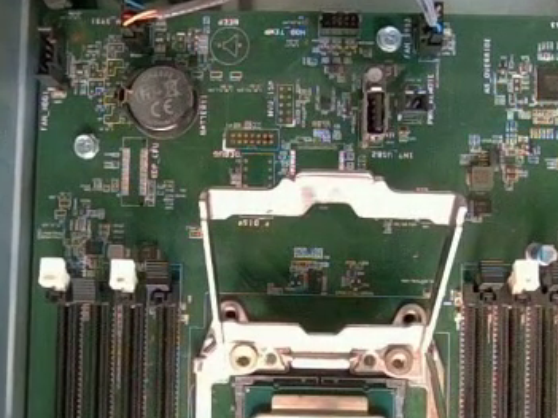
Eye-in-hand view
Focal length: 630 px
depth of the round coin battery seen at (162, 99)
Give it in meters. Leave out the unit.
0.191
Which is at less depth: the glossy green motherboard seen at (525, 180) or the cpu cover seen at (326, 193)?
cpu cover
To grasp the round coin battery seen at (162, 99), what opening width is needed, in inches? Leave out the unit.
0.8
